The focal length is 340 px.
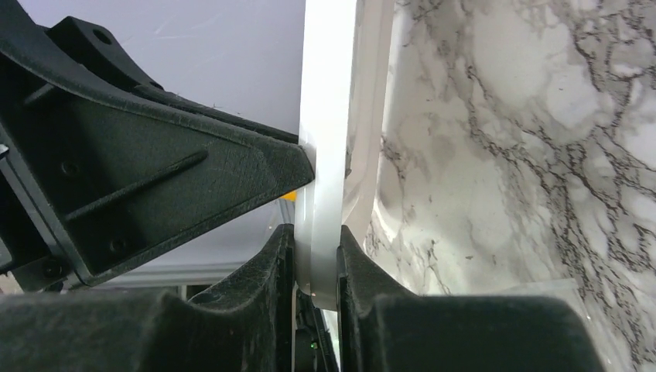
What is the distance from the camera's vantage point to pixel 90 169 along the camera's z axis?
114mm

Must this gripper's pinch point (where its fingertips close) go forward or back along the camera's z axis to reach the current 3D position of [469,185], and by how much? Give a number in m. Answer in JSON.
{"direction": "forward", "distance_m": 0.079}

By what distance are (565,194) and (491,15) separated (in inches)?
5.03

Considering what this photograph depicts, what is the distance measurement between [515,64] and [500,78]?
1.2 cm

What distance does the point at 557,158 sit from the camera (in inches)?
6.93

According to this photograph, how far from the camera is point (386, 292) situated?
7.4 cm

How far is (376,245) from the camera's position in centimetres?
32.9

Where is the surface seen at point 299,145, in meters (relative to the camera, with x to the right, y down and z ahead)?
(-0.011, -0.015, 0.117)

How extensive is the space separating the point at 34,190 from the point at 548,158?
224 mm

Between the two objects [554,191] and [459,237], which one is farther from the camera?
[459,237]

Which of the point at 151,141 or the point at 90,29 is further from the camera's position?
the point at 90,29

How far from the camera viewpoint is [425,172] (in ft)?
0.887

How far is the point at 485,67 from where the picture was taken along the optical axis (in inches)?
8.72

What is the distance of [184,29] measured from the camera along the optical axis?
1.233 ft

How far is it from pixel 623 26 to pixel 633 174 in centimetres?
6.8

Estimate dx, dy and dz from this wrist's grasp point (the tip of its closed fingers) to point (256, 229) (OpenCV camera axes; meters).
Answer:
(-0.143, 0.065, 0.529)

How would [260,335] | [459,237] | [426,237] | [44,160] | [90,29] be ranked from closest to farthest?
[260,335], [44,160], [90,29], [459,237], [426,237]

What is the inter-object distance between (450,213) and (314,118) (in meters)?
0.165

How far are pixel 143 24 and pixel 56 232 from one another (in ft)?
1.124

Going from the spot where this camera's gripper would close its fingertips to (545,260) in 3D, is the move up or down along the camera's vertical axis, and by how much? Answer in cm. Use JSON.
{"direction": "down", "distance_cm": 2.0}

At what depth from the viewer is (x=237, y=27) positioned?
0.387 metres

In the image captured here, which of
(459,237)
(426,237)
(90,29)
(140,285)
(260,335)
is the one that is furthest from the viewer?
(140,285)

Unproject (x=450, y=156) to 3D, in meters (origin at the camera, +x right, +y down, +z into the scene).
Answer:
(0.088, -0.023, 0.246)

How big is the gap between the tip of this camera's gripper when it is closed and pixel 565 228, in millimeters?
128

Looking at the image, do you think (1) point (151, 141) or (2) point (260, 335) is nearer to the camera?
(2) point (260, 335)

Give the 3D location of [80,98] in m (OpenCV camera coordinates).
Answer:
(-0.082, -0.029, 0.109)

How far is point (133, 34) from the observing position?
367 mm
